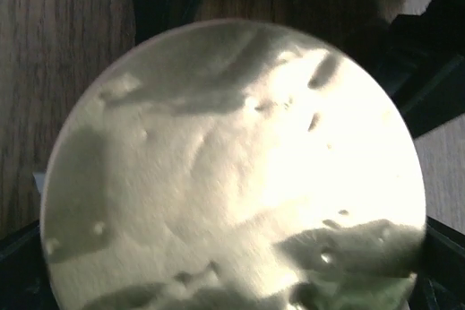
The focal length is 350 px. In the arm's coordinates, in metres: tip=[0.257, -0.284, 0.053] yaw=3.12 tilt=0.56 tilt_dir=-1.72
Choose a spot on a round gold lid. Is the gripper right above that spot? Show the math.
Round gold lid: pixel (234, 177)
Where the gripper would land: (233, 236)
Error right in the image ≈ -0.001 m
Error up in the image ≈ 0.017 m
Image right, in the arm's axes = (cos(yaw), sin(yaw)) = (cos(3.12), sin(3.12)) = (-1.000, 0.022)
Image up, in the arm's axes = (-sin(yaw), cos(yaw)) = (-0.022, -1.000)
Move = error right * image right + error up * image up = -0.001 * (-1.000, 0.022) + 0.017 * (-0.022, -1.000) = (0.001, -0.017) m
Goal = tip + move = (0.257, -0.284) + (0.001, -0.017) = (0.258, -0.301) m
Distance to move = sqrt(0.001^2 + (-0.017)^2) = 0.017 m
Lined up (within 0.02 m)? 0.017 < 0.02, so yes
